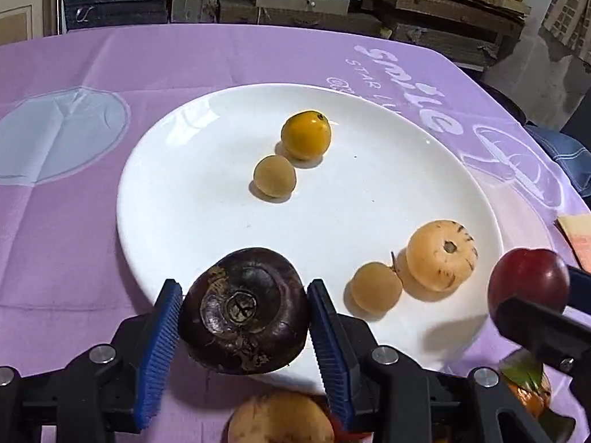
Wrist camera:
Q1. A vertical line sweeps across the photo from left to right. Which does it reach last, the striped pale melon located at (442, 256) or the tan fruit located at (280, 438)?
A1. the striped pale melon

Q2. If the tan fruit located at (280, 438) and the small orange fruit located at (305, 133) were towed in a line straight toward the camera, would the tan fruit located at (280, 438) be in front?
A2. yes

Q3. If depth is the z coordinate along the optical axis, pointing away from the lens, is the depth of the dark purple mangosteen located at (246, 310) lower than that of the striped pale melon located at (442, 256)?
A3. yes

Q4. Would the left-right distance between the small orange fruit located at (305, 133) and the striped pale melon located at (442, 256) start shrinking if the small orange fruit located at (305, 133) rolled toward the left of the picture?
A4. no

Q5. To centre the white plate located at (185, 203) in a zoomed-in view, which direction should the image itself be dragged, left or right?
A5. right

